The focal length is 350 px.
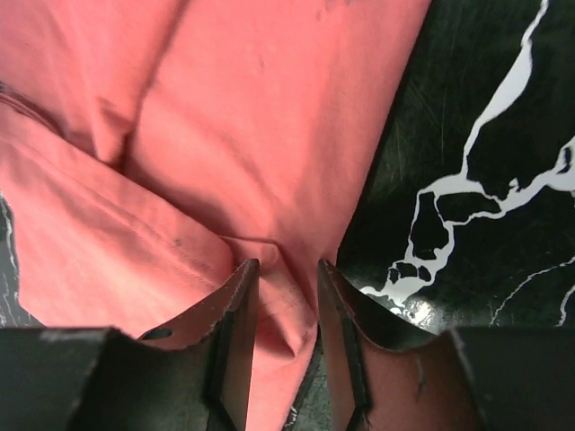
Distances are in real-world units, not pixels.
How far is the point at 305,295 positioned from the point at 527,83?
0.110 metres

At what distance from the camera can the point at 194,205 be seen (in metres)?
0.170

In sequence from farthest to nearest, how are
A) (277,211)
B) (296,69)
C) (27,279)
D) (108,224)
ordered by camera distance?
(27,279) → (108,224) → (277,211) → (296,69)

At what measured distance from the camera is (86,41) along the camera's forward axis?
0.526 feet

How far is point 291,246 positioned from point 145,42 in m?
0.106

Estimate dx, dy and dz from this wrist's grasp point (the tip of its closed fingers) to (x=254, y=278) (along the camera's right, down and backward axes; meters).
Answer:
(-0.011, 0.002, 0.024)

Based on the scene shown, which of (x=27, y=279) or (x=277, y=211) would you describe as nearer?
(x=277, y=211)

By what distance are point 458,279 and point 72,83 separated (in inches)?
7.94

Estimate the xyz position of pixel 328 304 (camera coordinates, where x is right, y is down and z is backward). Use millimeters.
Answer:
(11, 25, -103)

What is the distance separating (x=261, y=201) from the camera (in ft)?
0.496

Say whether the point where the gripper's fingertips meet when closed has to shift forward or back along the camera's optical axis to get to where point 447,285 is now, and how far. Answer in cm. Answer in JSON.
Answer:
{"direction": "back", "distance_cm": 1.8}

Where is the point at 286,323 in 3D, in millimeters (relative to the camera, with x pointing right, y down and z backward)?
(-2, 46, -154)

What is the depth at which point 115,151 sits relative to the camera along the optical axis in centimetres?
17.6

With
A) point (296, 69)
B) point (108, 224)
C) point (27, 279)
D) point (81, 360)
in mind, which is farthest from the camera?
point (27, 279)

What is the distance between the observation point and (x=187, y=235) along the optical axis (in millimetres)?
162

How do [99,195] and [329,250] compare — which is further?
[99,195]

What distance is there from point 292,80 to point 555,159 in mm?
88

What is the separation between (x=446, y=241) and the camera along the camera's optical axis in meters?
0.126

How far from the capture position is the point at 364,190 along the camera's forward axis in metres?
0.135

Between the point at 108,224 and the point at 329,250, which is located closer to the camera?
the point at 329,250

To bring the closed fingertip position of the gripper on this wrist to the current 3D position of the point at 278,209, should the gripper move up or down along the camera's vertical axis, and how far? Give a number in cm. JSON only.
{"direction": "up", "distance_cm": 2.3}

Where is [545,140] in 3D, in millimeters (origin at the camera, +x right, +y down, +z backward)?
(75, -23, -102)

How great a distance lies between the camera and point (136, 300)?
180mm

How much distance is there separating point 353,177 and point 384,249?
0.032 m

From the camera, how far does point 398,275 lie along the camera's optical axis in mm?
139

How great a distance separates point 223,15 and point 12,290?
14.61 inches

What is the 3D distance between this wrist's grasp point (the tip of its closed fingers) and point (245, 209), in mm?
31
